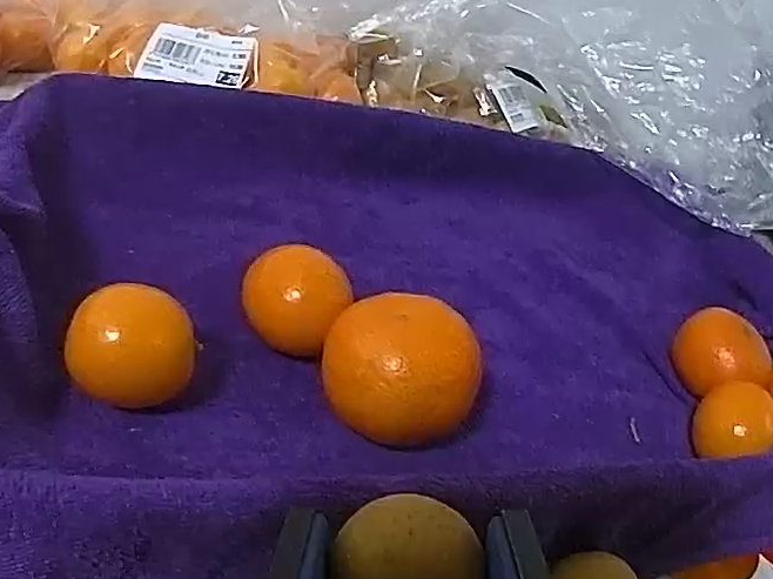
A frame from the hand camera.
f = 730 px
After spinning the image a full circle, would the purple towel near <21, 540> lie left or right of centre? left
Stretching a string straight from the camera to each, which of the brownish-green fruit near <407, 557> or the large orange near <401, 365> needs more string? the large orange
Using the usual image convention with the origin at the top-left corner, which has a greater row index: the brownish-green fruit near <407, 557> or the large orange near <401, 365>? the brownish-green fruit
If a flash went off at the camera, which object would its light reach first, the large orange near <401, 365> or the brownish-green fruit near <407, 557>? the brownish-green fruit
